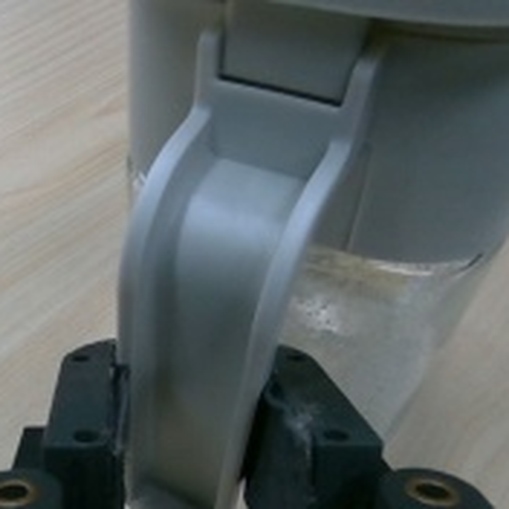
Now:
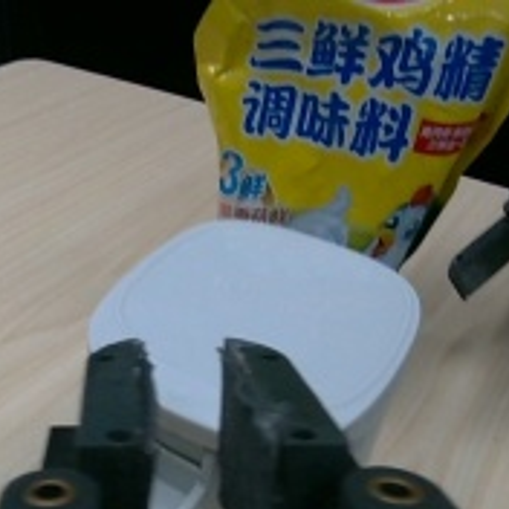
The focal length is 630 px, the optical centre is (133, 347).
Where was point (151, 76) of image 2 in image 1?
out of view
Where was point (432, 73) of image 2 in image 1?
out of view
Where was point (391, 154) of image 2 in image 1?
out of view
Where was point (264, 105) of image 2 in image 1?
out of view
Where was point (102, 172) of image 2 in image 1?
out of view
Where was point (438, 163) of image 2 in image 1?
out of view
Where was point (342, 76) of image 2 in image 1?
out of view
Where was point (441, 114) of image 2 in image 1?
out of view
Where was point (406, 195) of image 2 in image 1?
out of view
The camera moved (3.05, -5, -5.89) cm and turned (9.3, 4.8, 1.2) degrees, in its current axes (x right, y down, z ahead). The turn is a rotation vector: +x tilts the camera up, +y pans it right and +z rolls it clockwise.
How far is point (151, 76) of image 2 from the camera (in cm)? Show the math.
Same point in image 1: out of view, so can't triangulate
Depth ≈ 111.8 cm
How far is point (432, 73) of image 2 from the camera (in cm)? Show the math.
Same point in image 1: out of view, so can't triangulate
Depth ≈ 22.9 cm
